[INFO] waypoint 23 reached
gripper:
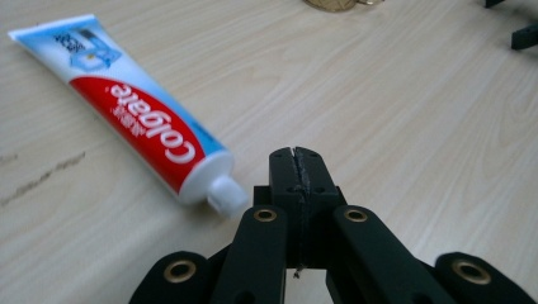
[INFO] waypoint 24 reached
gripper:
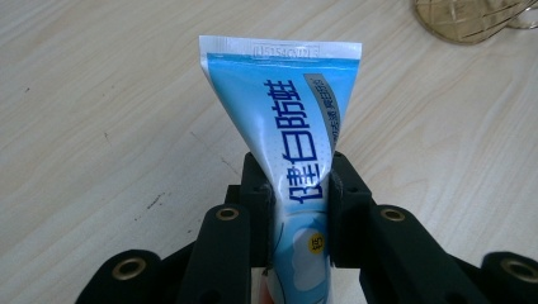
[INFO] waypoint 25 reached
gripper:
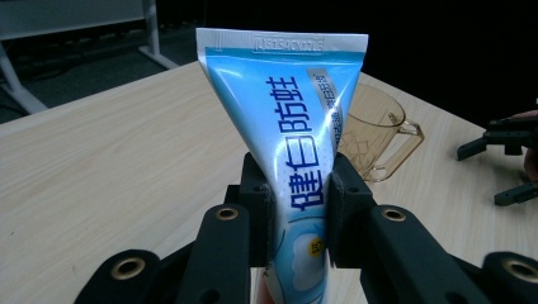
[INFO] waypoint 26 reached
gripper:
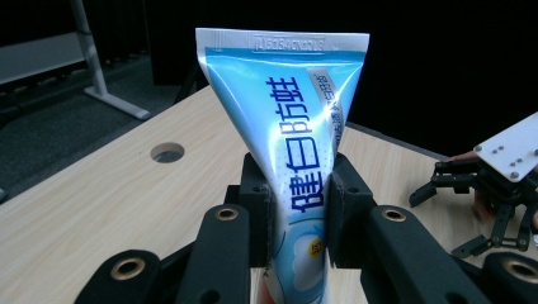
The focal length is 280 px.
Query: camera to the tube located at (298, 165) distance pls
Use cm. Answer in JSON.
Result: {"estimate_cm": 8.3}
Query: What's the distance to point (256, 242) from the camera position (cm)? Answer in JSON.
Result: {"estimate_cm": 7.8}
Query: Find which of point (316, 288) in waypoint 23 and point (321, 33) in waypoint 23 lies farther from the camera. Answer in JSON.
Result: {"estimate": "point (321, 33) in waypoint 23"}
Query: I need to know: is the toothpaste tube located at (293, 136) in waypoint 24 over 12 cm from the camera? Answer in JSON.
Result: {"estimate": false}
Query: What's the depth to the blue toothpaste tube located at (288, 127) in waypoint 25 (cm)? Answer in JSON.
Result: {"estimate_cm": 8.5}
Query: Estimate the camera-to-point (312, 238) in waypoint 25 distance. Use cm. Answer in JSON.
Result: {"estimate_cm": 8.3}
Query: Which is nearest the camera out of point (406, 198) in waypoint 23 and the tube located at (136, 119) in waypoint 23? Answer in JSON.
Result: {"estimate": "tube located at (136, 119) in waypoint 23"}
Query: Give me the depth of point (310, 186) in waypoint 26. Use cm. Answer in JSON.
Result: {"estimate_cm": 8.3}
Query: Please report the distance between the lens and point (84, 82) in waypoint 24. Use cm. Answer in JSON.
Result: {"estimate_cm": 17.7}
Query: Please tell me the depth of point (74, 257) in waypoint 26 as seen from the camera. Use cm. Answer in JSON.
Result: {"estimate_cm": 27.7}
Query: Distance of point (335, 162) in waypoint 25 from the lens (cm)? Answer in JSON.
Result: {"estimate_cm": 9.1}
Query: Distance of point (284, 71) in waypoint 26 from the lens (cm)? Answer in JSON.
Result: {"estimate_cm": 9.1}
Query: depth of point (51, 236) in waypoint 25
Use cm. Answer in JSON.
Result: {"estimate_cm": 22.2}
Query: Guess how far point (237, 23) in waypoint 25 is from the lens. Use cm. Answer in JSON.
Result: {"estimate_cm": 155.7}
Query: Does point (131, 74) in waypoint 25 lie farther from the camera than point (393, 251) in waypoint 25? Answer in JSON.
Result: {"estimate": true}
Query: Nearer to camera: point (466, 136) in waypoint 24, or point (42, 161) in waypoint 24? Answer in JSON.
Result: {"estimate": "point (42, 161) in waypoint 24"}
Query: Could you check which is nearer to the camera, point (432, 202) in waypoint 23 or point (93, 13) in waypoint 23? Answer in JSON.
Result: {"estimate": "point (432, 202) in waypoint 23"}
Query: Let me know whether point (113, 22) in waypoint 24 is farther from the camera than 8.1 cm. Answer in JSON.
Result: {"estimate": true}
